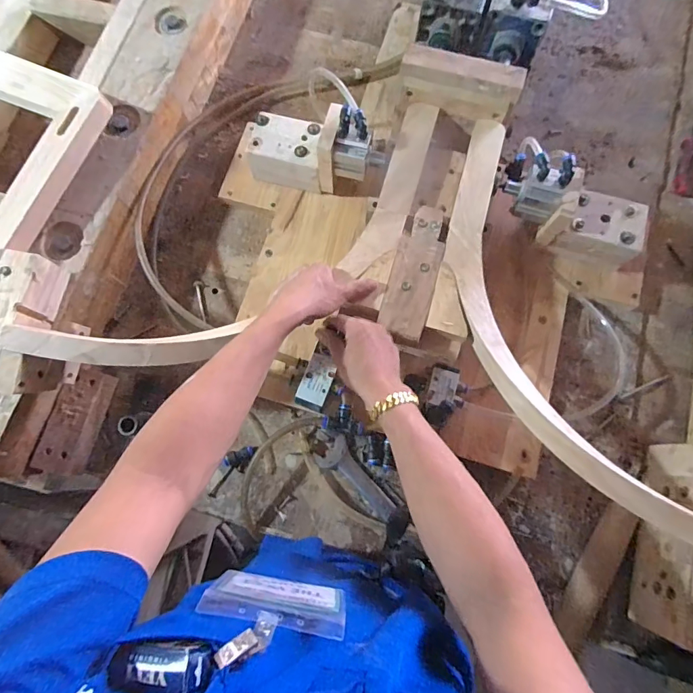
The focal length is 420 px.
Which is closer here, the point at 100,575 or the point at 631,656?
the point at 100,575

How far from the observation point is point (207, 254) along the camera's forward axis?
0.677 metres

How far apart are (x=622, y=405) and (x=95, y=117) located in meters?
0.842

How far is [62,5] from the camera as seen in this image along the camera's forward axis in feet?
2.268

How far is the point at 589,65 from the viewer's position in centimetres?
76.6

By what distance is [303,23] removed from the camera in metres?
0.784

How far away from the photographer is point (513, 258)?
0.647 metres

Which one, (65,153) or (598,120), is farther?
(598,120)

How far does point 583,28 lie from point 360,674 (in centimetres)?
102.7

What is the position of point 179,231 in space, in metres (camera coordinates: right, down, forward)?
(-0.274, -0.188, 0.681)

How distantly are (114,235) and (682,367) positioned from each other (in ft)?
2.790

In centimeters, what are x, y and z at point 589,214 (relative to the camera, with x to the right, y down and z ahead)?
(33.8, -18.5, 60.0)

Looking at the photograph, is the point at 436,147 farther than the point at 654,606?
Yes

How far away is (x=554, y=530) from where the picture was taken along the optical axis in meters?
0.579

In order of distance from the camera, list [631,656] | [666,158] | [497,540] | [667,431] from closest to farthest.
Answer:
1. [497,540]
2. [631,656]
3. [667,431]
4. [666,158]

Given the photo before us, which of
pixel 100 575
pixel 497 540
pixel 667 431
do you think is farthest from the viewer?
pixel 667 431

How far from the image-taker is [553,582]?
0.564m

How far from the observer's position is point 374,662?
270 mm

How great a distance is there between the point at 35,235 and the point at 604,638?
0.918 metres

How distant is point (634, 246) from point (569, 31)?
47.5cm

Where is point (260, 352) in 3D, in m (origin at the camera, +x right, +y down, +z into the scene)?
(-0.088, 0.006, 0.424)

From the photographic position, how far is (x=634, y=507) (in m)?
0.452

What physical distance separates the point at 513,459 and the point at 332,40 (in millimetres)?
779
